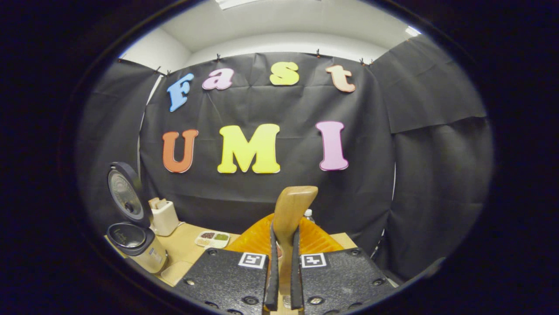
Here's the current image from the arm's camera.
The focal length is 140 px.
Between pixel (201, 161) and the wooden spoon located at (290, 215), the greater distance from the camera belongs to pixel (201, 161).
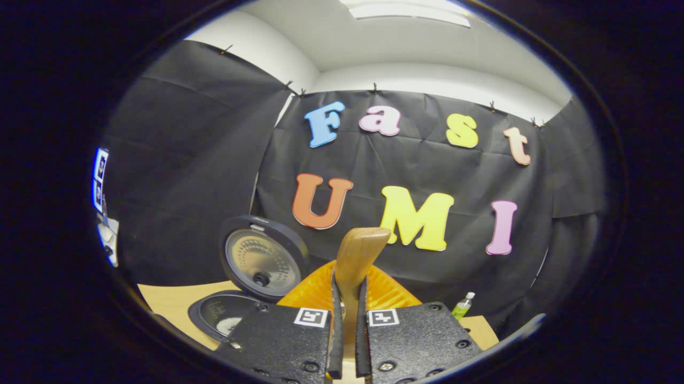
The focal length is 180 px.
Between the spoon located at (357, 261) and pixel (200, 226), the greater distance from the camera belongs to pixel (200, 226).
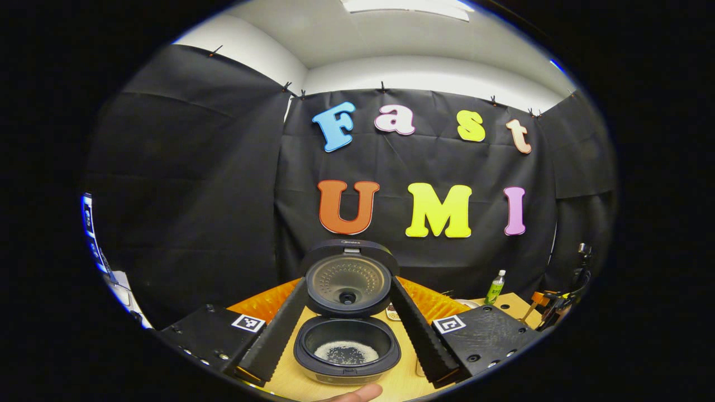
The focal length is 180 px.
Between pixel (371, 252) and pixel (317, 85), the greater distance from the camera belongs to pixel (317, 85).
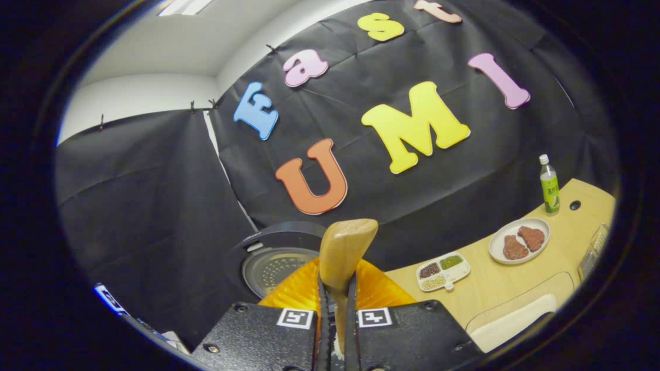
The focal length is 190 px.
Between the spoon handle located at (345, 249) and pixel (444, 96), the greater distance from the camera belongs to pixel (444, 96).
